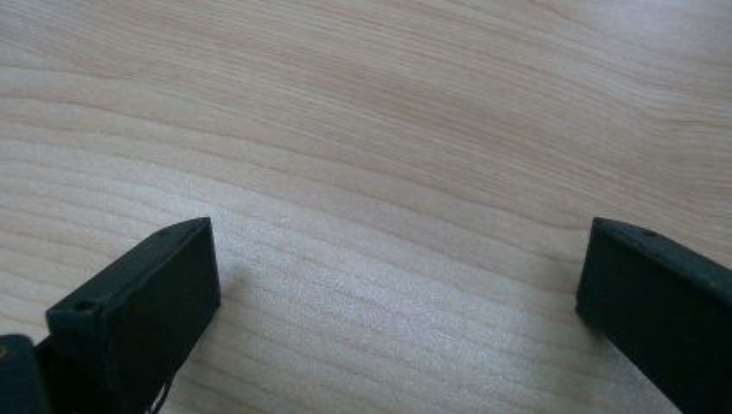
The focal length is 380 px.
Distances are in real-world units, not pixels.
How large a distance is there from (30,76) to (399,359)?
0.157 m

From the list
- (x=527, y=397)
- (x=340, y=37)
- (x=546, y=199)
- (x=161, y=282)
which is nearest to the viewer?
(x=161, y=282)

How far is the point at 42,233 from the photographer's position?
0.345 feet

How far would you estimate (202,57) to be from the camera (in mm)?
136

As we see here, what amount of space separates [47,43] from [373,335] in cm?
15.9

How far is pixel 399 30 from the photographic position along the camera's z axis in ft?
0.466

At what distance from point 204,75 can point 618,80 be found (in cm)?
14.6

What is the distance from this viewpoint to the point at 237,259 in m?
0.102

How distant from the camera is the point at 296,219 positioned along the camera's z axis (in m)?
0.107

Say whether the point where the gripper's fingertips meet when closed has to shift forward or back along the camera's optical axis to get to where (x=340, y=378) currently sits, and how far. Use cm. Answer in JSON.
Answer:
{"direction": "back", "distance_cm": 2.3}

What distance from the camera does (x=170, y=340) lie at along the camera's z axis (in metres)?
0.064

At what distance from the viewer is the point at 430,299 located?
3.82 inches

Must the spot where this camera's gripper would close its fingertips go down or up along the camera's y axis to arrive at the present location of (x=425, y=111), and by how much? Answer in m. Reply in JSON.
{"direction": "up", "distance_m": 0.038}

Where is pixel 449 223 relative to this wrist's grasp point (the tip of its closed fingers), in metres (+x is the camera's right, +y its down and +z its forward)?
(0.015, -0.002, -0.006)

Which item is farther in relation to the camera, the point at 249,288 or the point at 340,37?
the point at 340,37

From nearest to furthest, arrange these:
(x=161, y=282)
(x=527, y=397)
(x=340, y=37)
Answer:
(x=161, y=282) < (x=527, y=397) < (x=340, y=37)

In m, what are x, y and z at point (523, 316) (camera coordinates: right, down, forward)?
(0.040, 0.028, 0.095)

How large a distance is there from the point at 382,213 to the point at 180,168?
63 millimetres

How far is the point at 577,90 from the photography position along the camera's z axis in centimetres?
12.9

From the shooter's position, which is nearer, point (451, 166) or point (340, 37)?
point (451, 166)

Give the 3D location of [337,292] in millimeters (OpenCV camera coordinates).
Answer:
(-7, 22, 98)

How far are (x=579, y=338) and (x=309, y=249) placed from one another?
72 mm

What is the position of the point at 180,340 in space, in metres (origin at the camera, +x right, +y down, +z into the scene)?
(-0.033, 0.024, 0.067)

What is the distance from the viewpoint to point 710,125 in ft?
0.399

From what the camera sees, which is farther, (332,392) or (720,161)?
(720,161)

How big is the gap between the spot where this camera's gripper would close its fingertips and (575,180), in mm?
56

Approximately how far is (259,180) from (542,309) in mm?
86
